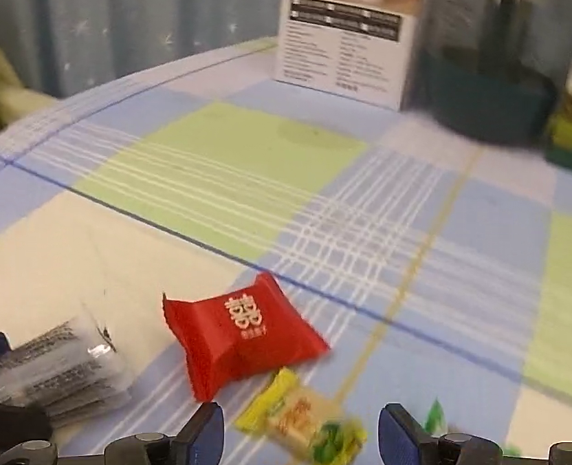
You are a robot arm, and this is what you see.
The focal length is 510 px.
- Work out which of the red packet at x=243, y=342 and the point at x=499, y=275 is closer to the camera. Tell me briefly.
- The nearer one is the red packet at x=243, y=342.
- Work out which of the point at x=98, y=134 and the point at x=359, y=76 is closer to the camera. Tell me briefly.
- The nearer one is the point at x=98, y=134.
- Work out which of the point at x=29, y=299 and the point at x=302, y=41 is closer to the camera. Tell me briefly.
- The nearer one is the point at x=29, y=299.
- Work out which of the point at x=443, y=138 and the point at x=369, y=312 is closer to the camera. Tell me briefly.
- The nearer one is the point at x=369, y=312.
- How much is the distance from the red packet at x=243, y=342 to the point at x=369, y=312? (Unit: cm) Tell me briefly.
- Somewhere around 7.4 cm.
